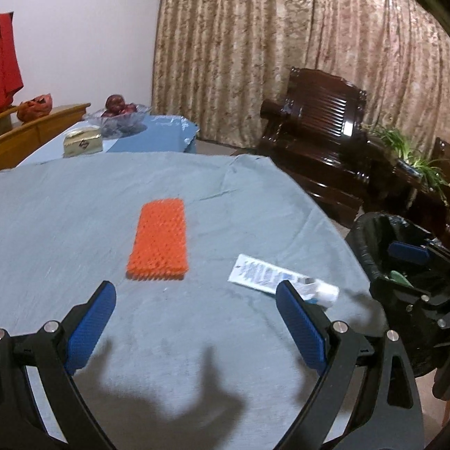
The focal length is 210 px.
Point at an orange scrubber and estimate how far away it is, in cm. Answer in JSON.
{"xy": [159, 255], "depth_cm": 24.4}
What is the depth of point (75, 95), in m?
1.34
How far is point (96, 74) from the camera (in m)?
1.42
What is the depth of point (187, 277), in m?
0.24
